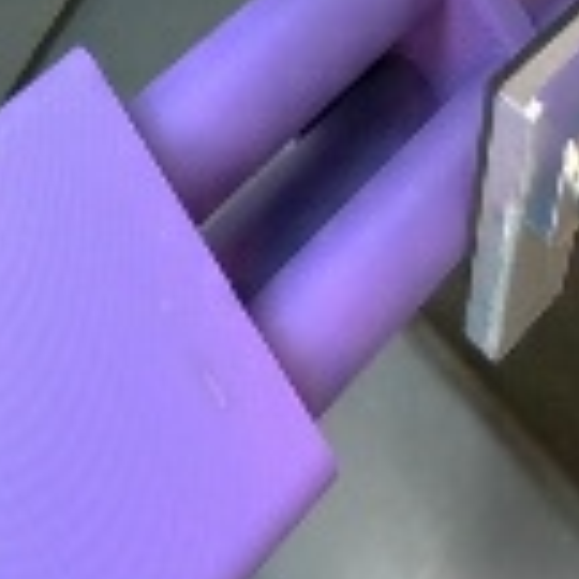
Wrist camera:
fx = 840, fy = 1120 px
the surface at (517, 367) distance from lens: 306 millimetres
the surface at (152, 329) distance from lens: 107 millimetres
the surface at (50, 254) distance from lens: 106 millimetres
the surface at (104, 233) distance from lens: 108 millimetres
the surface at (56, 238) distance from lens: 106 millimetres
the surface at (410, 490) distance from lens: 319 millimetres
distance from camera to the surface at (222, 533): 105 millimetres
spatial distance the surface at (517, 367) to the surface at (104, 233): 227 millimetres
